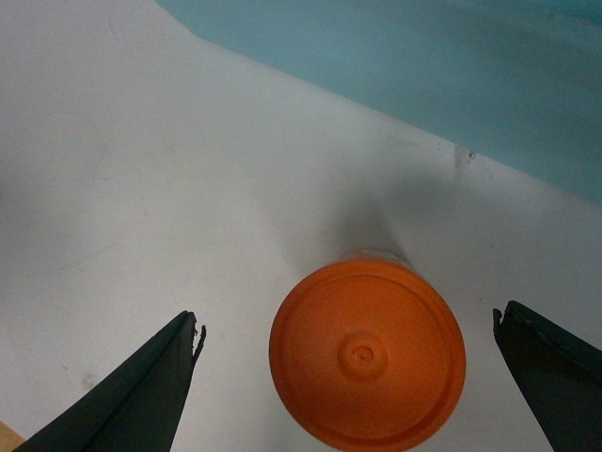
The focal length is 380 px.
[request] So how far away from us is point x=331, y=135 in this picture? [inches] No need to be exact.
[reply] It's roughly 7 in from the lens.
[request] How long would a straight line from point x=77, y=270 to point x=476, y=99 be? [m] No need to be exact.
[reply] The distance is about 0.20 m.
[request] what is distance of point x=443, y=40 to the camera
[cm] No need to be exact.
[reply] 9 cm, roughly.
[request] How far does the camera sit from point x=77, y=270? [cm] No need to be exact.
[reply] Looks like 19 cm.
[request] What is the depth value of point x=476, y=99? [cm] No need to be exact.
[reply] That's 11 cm.
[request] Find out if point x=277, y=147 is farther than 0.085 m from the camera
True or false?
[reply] True
